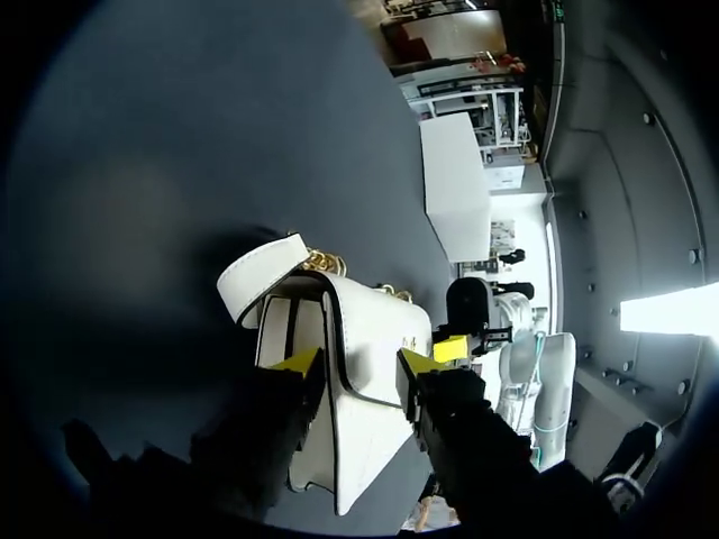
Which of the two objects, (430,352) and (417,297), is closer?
(430,352)

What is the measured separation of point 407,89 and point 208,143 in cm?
344.4

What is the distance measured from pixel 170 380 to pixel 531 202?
5.661 m

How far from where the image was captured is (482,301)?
30.8cm

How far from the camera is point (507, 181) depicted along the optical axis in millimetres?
3807

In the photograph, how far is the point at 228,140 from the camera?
11.0 centimetres

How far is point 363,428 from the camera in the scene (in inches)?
4.57

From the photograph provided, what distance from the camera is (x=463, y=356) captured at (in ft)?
0.801

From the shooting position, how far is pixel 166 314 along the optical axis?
81mm

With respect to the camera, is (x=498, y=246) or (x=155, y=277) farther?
(x=498, y=246)

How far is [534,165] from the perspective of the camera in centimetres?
366.8

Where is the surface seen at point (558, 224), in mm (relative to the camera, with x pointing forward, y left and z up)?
(3422, -3966, 872)

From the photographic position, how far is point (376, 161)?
298 millimetres

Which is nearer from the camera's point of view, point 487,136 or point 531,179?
point 487,136

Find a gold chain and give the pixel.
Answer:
(324,264)

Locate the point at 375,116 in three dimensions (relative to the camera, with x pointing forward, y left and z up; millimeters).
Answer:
(307, -25, 230)

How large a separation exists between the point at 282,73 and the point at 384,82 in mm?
324

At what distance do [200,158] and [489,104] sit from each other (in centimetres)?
355.3
